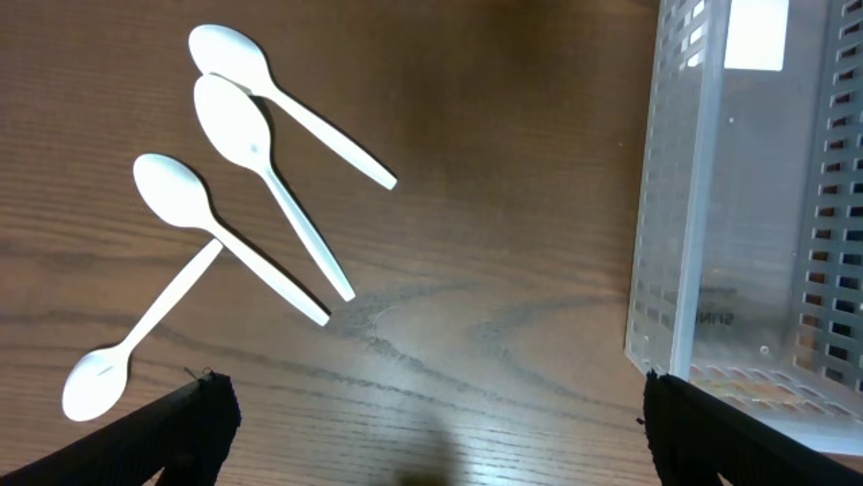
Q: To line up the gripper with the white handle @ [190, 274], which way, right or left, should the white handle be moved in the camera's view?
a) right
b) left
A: a
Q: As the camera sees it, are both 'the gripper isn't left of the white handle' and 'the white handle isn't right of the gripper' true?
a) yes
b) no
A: a
